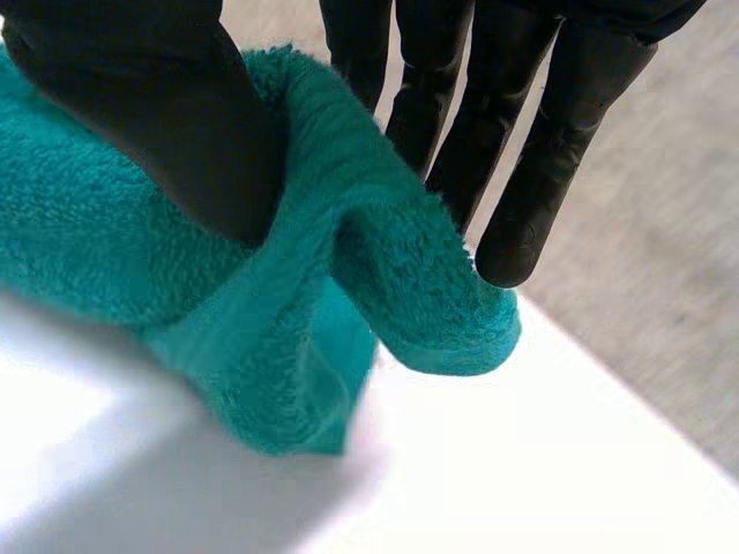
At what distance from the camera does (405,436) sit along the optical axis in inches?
10.77

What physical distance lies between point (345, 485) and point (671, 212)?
1.605ft

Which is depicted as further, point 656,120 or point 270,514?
point 656,120

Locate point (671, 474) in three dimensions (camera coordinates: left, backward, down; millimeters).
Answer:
(-317, -466, 209)

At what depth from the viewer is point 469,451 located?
0.30m

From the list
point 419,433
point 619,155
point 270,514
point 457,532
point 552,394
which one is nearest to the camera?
point 270,514

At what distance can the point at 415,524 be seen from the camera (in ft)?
0.75

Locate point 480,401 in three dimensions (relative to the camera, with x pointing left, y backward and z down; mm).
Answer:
(-90, -355, 100)

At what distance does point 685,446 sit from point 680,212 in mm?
283

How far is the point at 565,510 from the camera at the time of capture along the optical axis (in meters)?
0.31

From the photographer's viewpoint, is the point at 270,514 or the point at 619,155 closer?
the point at 270,514

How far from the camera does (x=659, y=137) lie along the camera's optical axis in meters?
0.50

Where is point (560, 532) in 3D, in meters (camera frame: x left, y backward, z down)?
(-0.124, -0.286, 0.165)

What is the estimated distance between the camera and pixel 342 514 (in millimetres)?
212

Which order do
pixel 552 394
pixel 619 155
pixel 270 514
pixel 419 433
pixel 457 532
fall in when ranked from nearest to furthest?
pixel 270 514 → pixel 457 532 → pixel 419 433 → pixel 552 394 → pixel 619 155

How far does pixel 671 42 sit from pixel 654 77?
0.120ft

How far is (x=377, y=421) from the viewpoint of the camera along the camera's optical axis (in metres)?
0.27

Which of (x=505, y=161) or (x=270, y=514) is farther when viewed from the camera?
(x=505, y=161)

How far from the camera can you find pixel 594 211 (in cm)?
54.8

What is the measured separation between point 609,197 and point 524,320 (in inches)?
6.93

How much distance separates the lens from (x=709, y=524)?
1.400 feet

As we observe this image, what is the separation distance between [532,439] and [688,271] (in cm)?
31.4

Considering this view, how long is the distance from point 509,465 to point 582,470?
0.312 feet
